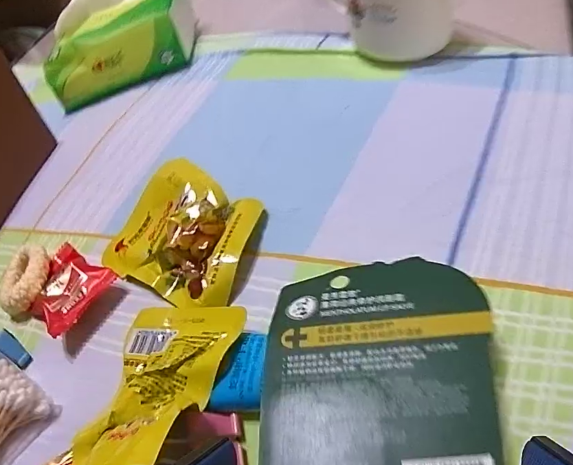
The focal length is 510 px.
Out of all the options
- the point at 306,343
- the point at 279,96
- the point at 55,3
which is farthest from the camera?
the point at 55,3

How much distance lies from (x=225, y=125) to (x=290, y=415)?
247mm

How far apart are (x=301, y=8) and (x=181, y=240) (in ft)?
1.080

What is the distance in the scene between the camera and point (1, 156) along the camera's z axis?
14.98 inches

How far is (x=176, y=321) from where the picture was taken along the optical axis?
26.0 centimetres

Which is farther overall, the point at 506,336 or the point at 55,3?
the point at 55,3

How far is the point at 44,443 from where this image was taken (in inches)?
9.69

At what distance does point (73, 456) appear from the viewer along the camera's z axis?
0.222m

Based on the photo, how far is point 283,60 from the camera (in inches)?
16.57

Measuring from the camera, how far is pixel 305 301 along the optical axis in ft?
0.750

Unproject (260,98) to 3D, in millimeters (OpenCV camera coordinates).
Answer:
(-23, -104, 391)

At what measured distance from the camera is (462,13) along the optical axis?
430mm

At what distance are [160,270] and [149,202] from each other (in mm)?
57

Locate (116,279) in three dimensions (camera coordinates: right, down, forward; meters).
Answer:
(-0.100, 0.024, 0.289)

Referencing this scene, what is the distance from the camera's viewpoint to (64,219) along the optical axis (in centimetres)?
36.3

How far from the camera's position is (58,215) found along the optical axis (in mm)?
369

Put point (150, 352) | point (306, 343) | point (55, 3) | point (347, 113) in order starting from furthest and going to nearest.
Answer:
point (55, 3) → point (347, 113) → point (150, 352) → point (306, 343)

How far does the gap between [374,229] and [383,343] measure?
0.302ft

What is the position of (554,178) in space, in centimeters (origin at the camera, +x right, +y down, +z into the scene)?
(15.5, -3.7, 27.3)

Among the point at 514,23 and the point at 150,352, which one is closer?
the point at 150,352

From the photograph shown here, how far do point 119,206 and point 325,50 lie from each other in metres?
0.210

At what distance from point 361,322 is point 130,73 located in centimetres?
35.6
